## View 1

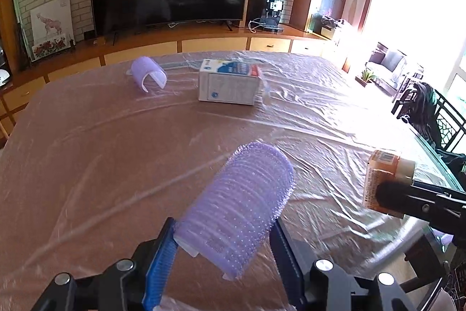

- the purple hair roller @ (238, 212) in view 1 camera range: 0.11 metres
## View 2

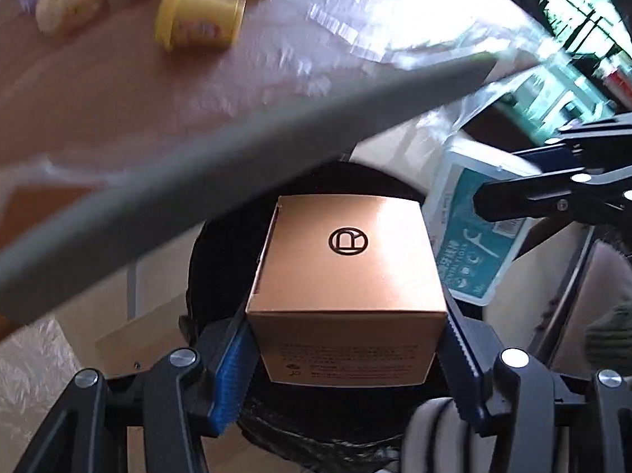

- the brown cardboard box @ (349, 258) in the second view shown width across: 0.06 metres
